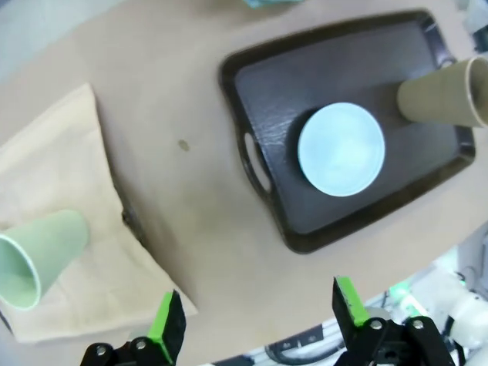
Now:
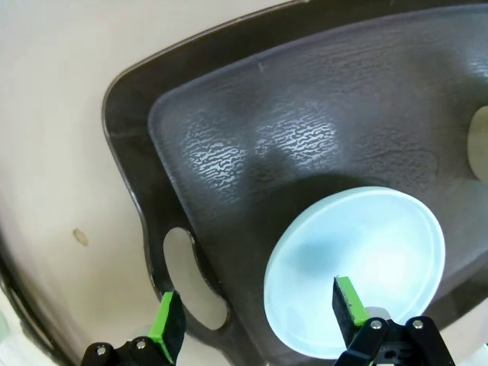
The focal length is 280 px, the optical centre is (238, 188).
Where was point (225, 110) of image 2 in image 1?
[270, 79]
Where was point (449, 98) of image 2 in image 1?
[382, 75]
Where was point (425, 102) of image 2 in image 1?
[367, 77]
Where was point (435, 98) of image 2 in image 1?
[373, 75]
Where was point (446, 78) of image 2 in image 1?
[380, 65]
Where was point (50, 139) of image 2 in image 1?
[178, 88]
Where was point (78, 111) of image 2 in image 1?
[196, 75]
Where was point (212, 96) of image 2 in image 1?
[264, 73]
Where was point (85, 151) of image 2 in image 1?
[199, 95]
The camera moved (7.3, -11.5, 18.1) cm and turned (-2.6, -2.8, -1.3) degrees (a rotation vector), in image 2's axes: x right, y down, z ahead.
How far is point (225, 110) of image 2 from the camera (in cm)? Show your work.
Same point in image 1: (270, 79)
Lens distortion: too large to triangulate
Depth by eye ≈ 17.3 cm
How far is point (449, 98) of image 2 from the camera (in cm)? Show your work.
Same point in image 1: (382, 75)
Lens distortion: too large to triangulate
Depth by eye ≈ 18.2 cm
